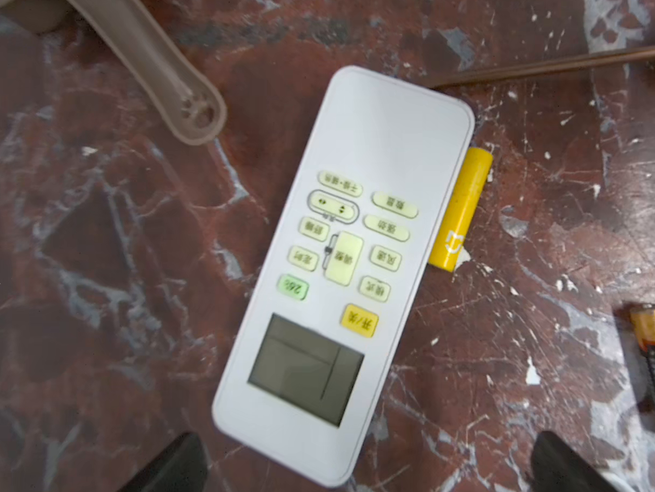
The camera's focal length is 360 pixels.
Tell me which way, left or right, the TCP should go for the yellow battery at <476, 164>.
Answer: Going by the photo, right.
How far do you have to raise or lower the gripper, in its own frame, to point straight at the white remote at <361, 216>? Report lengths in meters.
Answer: The gripper's vertical error to the white remote at <361, 216>, expressed in its own frame, is 0.039 m up.
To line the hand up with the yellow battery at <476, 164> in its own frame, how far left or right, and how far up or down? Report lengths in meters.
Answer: The gripper should go 0.041 m right and 0.053 m up.
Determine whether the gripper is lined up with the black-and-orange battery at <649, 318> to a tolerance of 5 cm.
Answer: no
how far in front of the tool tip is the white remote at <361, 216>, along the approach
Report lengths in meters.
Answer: Approx. 0.058 m.
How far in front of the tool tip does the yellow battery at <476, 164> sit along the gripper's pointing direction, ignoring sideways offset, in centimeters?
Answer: Around 6.8 cm forward.
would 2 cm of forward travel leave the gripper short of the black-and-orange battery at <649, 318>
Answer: yes
